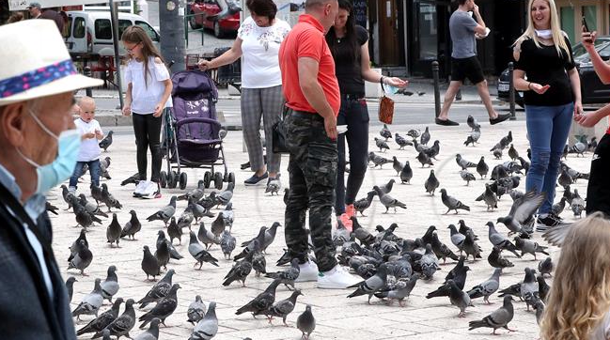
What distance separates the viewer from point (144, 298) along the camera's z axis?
1315 centimetres

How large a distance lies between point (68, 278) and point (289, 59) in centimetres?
223

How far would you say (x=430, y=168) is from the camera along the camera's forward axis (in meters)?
27.5

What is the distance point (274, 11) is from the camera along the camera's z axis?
20.5m

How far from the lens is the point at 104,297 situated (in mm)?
13388

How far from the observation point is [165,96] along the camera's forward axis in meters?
21.5

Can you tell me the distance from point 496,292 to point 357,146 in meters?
3.08

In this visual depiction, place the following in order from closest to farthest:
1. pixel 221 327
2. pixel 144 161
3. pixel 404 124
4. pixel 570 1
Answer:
pixel 221 327
pixel 144 161
pixel 404 124
pixel 570 1

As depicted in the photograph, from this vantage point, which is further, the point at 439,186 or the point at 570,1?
the point at 570,1

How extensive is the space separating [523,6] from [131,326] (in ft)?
167

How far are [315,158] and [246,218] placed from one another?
6.14 m

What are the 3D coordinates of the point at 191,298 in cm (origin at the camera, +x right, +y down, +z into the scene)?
(-77, 86, 1395)

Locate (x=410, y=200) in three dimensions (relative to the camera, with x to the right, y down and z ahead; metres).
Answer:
(1.14, 0.33, 22.52)

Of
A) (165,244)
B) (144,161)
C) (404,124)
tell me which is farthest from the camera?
(404,124)

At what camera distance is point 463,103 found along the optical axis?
5096 cm

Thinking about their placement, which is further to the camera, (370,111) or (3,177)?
(370,111)

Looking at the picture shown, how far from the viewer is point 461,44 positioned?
3564 cm

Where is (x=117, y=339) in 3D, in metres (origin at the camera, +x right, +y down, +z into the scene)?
(-1.07, 0.97, 11.82)

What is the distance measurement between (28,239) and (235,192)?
726 inches

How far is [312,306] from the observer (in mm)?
13340

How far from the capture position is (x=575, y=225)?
699cm

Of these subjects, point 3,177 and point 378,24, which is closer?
point 3,177

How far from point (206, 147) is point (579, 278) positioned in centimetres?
1677
